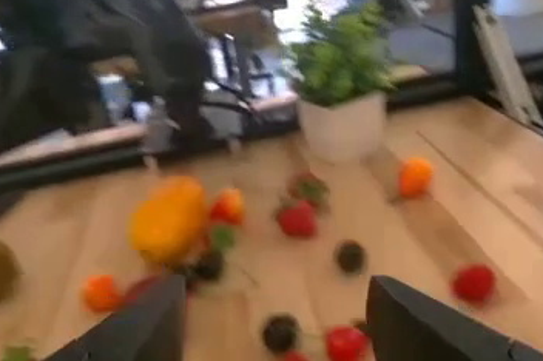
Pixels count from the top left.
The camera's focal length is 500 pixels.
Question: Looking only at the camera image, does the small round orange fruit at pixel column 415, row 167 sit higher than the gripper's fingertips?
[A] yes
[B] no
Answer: [A]

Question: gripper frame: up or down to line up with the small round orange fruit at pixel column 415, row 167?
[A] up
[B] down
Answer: [B]

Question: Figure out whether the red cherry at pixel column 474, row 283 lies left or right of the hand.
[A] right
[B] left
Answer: [A]

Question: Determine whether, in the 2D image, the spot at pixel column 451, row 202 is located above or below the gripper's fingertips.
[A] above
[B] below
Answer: [A]

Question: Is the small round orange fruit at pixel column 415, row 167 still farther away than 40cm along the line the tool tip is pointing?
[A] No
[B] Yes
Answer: [A]

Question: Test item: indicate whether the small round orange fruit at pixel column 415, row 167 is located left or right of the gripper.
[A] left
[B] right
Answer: [B]

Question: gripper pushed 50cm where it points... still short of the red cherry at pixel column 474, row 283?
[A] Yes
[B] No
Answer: [B]

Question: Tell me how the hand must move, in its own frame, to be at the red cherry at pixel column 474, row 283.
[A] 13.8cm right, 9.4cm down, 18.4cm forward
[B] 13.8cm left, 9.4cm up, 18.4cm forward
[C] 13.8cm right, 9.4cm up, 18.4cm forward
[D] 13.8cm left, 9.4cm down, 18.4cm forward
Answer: [A]

